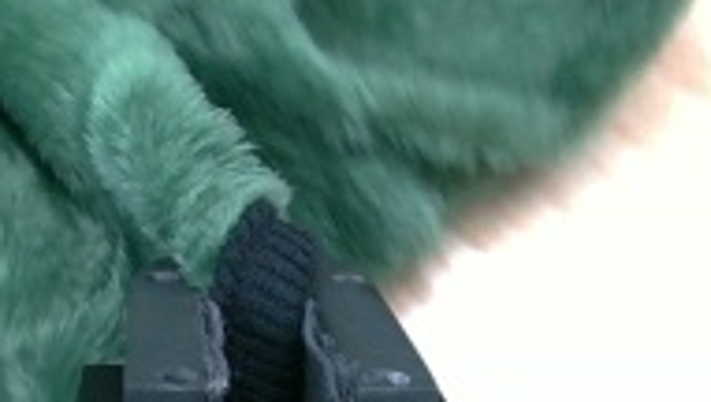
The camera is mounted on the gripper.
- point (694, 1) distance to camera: 6 in
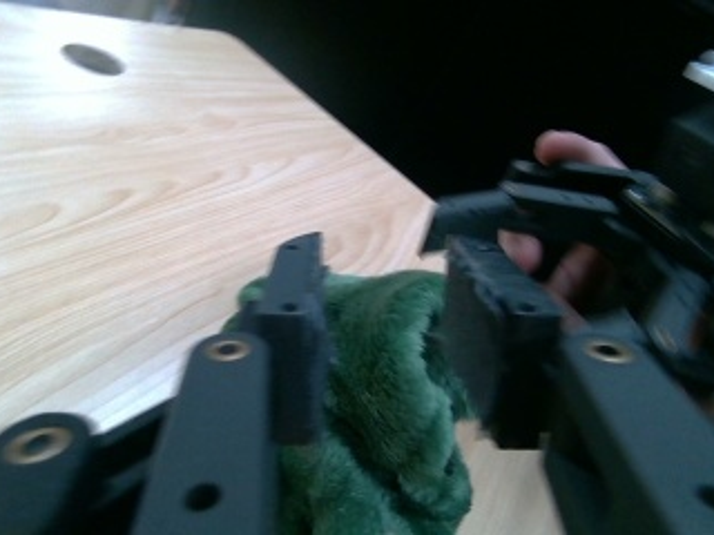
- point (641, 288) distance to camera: 8 in
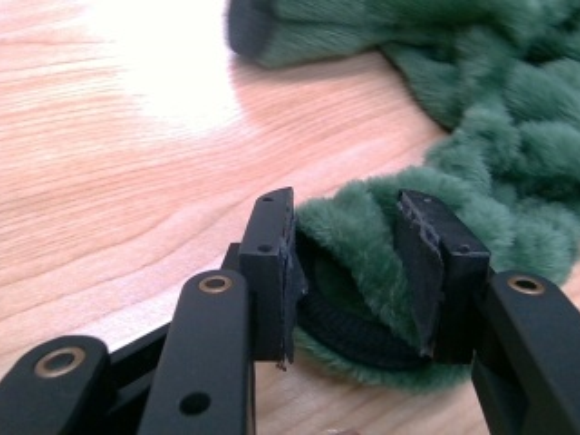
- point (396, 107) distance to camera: 6 in
